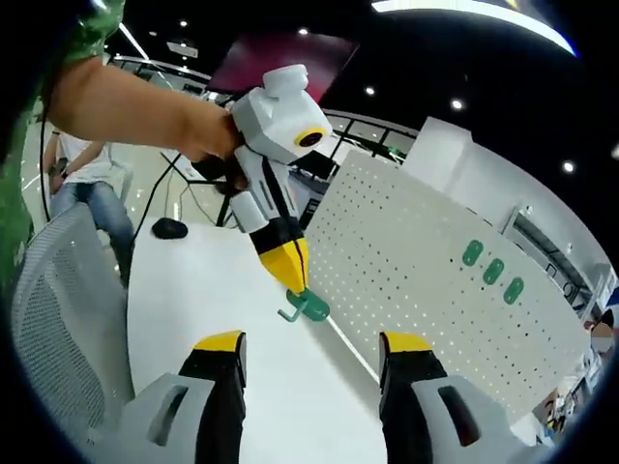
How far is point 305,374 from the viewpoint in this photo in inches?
11.91

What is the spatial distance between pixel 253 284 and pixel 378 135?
424.2 centimetres

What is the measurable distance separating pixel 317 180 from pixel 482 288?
2.94 metres

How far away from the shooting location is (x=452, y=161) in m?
2.01

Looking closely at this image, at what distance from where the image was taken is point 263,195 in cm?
15.3

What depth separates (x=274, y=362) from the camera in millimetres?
298

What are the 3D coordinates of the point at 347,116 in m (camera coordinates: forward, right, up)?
(4.471, 0.889, 3.125)

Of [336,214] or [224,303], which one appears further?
[336,214]

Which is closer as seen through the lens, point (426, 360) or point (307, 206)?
point (426, 360)

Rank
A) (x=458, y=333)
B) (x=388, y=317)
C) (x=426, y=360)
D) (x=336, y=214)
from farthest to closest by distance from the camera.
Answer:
(x=336, y=214) → (x=388, y=317) → (x=458, y=333) → (x=426, y=360)

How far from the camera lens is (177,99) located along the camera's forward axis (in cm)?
13.2

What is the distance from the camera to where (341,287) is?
17.91 inches

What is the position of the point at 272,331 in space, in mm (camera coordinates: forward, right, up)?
(361, -77, -176)

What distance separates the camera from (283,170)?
0.20 meters

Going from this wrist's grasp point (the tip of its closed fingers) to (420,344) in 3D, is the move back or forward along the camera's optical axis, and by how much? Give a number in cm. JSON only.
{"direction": "back", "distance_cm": 5.0}

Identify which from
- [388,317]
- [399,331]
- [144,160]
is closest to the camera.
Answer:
[399,331]

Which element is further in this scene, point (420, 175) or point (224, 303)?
point (420, 175)

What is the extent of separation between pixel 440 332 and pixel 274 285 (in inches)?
15.05

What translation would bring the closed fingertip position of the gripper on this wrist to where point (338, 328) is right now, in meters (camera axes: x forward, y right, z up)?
(0.326, 0.049, -0.156)

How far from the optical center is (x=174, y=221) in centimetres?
43.1

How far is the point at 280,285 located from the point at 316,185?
2304 mm

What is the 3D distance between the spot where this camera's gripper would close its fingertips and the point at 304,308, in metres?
0.05

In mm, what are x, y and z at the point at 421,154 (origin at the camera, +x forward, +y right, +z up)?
(2332, 1476, 1163)

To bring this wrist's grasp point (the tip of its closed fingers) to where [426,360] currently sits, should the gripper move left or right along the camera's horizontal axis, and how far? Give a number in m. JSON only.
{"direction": "right", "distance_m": 0.036}

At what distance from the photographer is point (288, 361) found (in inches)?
12.39

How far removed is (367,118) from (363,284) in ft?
15.62

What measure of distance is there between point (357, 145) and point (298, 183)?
2.49 metres
